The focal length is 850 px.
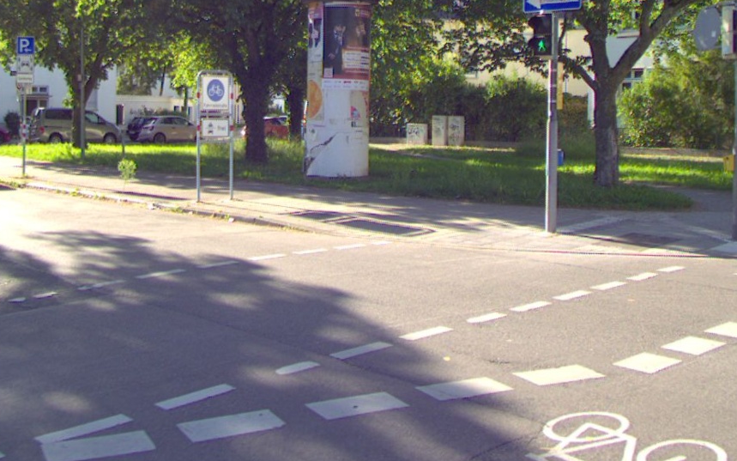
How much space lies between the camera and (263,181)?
1751 cm

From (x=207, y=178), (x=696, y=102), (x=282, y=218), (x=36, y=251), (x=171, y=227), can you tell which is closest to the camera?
(x=36, y=251)

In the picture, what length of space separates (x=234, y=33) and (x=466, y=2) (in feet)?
21.0

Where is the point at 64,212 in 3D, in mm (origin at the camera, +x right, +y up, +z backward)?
(-4513, 215, -12275)

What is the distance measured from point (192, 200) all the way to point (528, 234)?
5713 millimetres

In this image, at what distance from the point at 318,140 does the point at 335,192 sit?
288 centimetres

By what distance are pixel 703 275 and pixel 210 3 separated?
52.3ft

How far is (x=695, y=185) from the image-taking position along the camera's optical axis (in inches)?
701

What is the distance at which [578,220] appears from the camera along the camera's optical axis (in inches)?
488

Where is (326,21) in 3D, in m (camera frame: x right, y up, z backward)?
(-0.87, 4.18, -17.56)

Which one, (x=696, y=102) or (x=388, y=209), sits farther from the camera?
(x=696, y=102)

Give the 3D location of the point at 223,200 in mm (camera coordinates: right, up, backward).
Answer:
(-2422, 461, -14095)

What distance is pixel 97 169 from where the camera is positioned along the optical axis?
67.5 feet

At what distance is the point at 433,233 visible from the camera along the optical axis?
1137 centimetres

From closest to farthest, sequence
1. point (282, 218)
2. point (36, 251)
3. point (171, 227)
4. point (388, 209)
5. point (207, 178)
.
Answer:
1. point (36, 251)
2. point (171, 227)
3. point (282, 218)
4. point (388, 209)
5. point (207, 178)

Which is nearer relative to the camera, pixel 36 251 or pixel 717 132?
pixel 36 251

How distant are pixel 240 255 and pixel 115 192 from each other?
293 inches

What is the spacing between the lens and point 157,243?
31.5ft

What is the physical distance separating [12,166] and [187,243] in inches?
566

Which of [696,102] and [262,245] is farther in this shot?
[696,102]

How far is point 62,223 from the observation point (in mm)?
10986

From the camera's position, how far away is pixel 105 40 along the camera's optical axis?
26.9m

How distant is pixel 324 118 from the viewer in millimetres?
17859
